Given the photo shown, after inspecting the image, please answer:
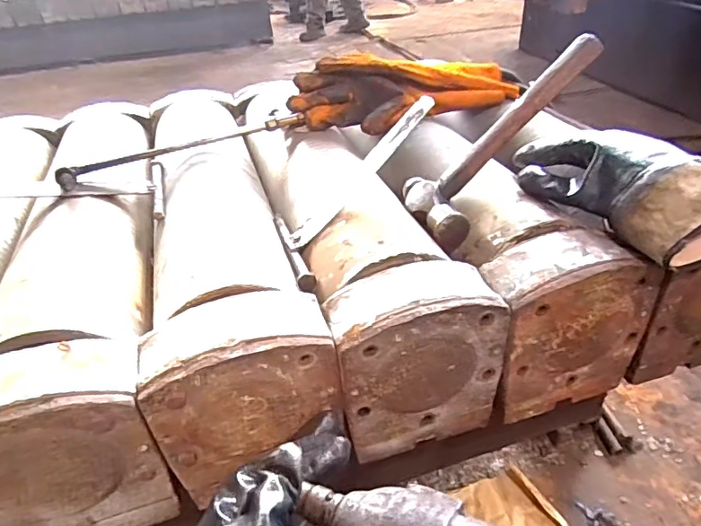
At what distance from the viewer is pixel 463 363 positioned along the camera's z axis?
0.467m

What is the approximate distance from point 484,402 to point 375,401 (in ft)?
0.422

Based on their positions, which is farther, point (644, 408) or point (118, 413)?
point (644, 408)

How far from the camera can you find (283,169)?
2.348 feet

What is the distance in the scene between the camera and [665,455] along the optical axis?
0.988 metres

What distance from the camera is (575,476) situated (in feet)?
3.106

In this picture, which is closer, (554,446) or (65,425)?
(65,425)

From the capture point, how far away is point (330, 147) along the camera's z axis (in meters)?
0.749

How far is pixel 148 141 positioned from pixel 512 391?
2.414 feet

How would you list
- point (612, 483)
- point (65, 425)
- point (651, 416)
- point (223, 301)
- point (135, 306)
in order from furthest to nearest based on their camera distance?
point (651, 416)
point (612, 483)
point (135, 306)
point (223, 301)
point (65, 425)

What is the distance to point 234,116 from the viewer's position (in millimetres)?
979

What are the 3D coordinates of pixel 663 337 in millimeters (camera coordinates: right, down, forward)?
(333, 80, 540)

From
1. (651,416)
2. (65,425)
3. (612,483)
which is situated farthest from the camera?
(651,416)

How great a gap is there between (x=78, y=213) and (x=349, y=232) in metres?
0.343

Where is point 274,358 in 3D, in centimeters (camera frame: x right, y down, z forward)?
(-6.2, 7.7, 40.9)

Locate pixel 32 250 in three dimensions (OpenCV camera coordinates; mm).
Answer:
(-336, -13, 538)

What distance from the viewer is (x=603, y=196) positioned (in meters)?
0.506

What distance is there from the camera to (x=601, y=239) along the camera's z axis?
503mm

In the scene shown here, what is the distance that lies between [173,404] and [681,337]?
1.699 ft

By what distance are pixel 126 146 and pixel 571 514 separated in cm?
100.3

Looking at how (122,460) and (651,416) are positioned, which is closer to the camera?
(122,460)

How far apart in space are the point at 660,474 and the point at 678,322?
596mm

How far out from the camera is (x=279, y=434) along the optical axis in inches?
17.85
